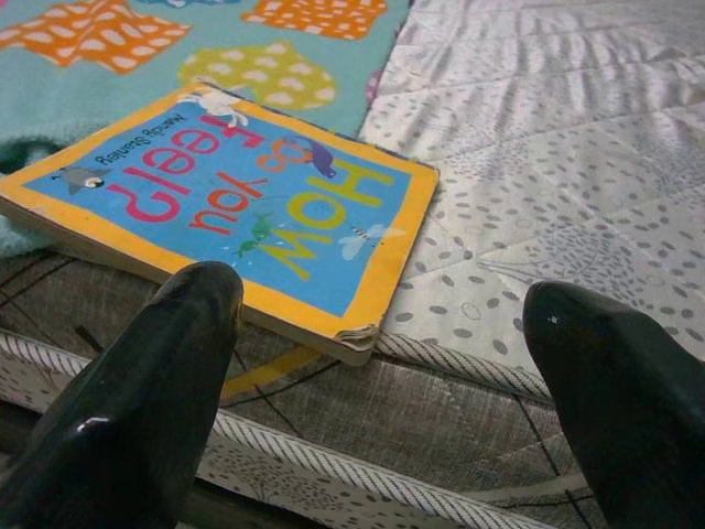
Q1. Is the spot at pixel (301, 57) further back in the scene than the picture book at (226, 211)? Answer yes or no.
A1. yes

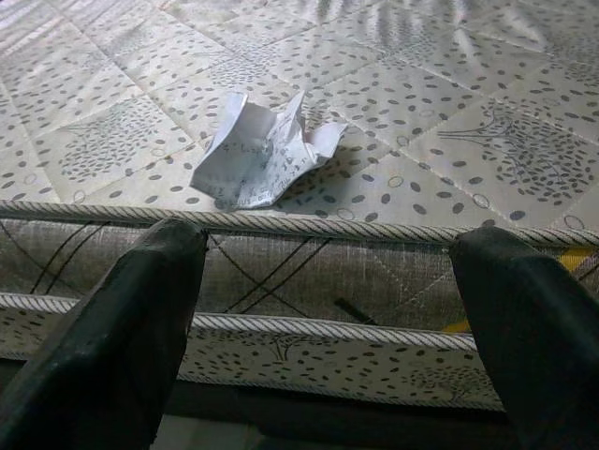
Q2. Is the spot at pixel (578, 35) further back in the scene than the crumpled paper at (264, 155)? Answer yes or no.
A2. yes

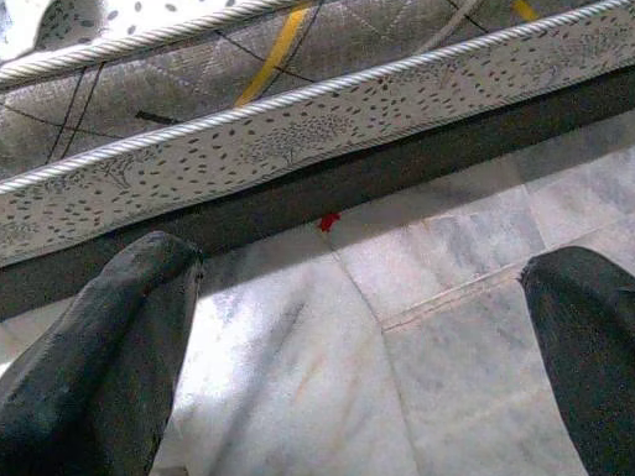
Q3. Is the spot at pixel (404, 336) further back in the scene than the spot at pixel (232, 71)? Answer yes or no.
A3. yes

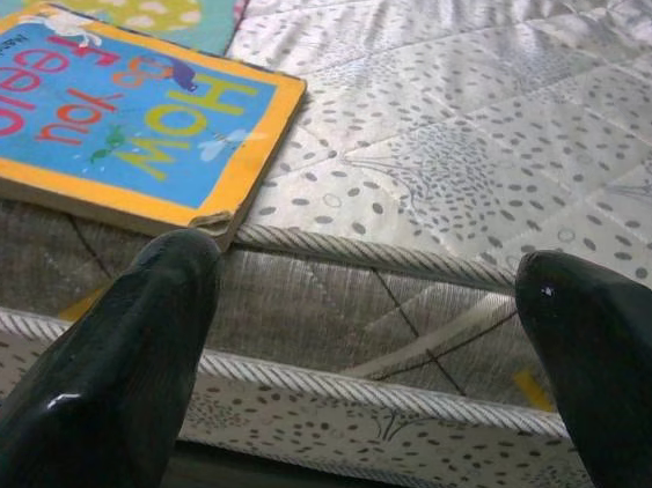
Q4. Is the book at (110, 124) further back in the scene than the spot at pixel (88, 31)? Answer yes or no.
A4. no

